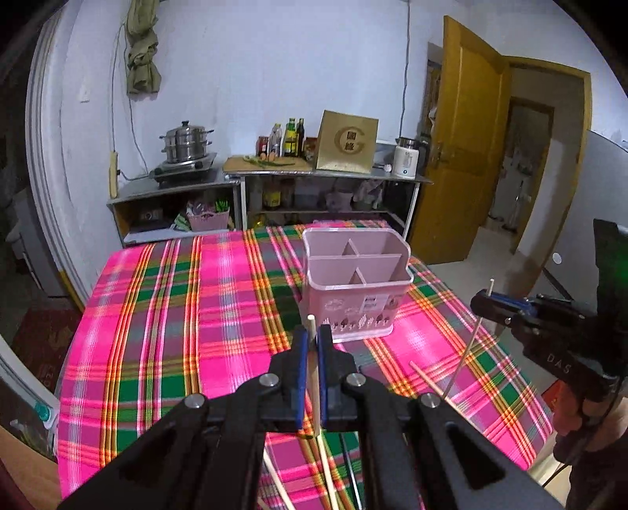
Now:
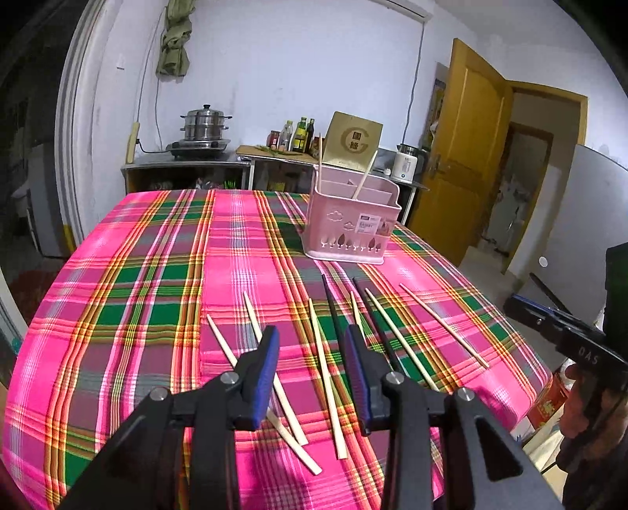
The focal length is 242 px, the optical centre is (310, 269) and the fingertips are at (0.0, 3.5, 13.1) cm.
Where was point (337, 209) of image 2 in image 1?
[336, 297]
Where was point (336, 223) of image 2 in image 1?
[336, 311]
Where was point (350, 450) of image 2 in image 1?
out of view
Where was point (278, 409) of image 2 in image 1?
out of view
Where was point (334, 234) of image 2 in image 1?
[335, 319]
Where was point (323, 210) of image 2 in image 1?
[320, 301]
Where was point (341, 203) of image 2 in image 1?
[340, 292]
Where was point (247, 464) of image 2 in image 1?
out of view
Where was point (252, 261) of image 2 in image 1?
[249, 359]
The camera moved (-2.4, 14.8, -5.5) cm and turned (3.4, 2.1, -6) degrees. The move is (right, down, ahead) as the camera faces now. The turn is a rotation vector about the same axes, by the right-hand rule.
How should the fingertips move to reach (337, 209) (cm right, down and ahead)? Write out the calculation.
Same point in image 1: (336, 297)
Lens distortion: small
With the camera's turn undone = (336, 297) rotated by (-3.4, -2.1, 6) degrees = (323, 314)
Parallax in y = 314 - 209 = 105 px
Pixels from centre = 314 - 269 = 45 px
Depth = (focal length · move down - pixels from centre · move ahead) / parallax = (242 · 14.8 - 45 · (-5.5)) / 105 = (3581.6 - (-247.5)) / 105 = 3829.1 / 105 = 36.5 cm
Right of the camera ≈ 4.1 cm
Down from the camera ≈ -9.3 cm
Offset = (right, down, depth) - fingertips = (4.1, -9.3, 36.5) - (0.0, 3.5, 13.1) = (4.1, -12.8, 23.4) cm
Would the fingertips close on that exact spot? no
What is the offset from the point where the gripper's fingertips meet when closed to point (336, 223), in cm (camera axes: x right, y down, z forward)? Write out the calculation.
Same point in image 1: (336, 311)
Lens distortion: small
With the camera's turn undone = (336, 311) rotated by (-3.4, -2.1, 6) degrees = (322, 328)
Parallax in y = 328 - 223 = 105 px
Pixels from centre = 328 - 269 = 59 px
Depth = (focal length · move down - pixels from centre · move ahead) / parallax = (242 · 14.8 - 59 · (-5.5)) / 105 = (3581.6 - (-324.5)) / 105 = 3906.1 / 105 = 37.2 cm
Right of the camera = (x - centre x) · depth / focal length = (336 - 310) · 37.2 / 242 = 4.0 cm
Down from the camera = (y - centre y) · depth / focal length = (223 - 269) · 37.2 / 242 = -7.1 cm
Offset = (right, down, depth) - fingertips = (4.0, -7.1, 37.2) - (0.0, 3.5, 13.1) = (4.0, -10.6, 24.1) cm
Would the fingertips close on that exact spot? no
